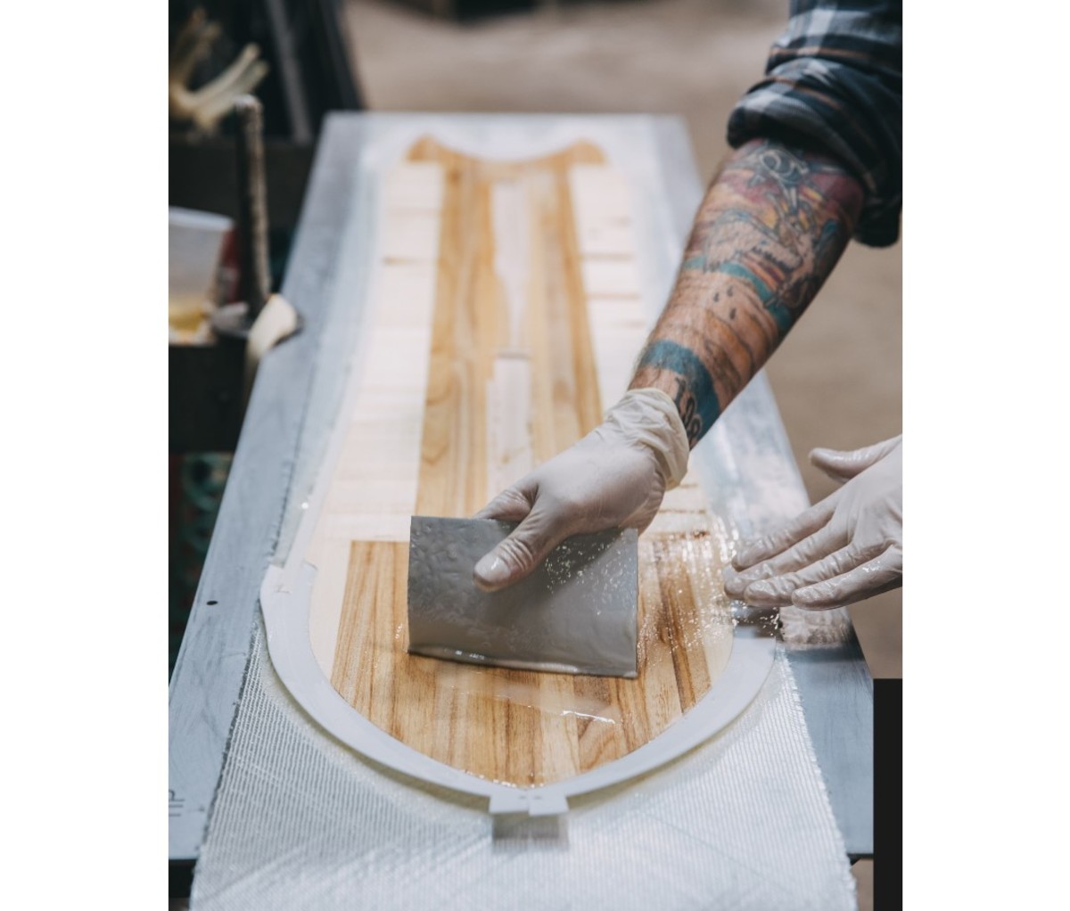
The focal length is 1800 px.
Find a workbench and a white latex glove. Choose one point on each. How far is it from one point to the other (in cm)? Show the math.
Workbench: pixel (303, 434), depth ≈ 151.6 cm
White latex glove: pixel (590, 486), depth ≈ 128.7 cm
Difference in the image plane ≈ 23.8 cm
Depth difference = 151.6 - 128.7 = 22.9 cm
Distance = √(difference in the image plane² + depth difference²) = √(23.8² + 22.9²) = 33.0 cm
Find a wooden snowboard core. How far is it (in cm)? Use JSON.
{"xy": [482, 422], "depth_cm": 155.1}
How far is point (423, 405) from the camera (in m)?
1.572
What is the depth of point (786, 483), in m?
1.459
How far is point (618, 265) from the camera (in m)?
1.832
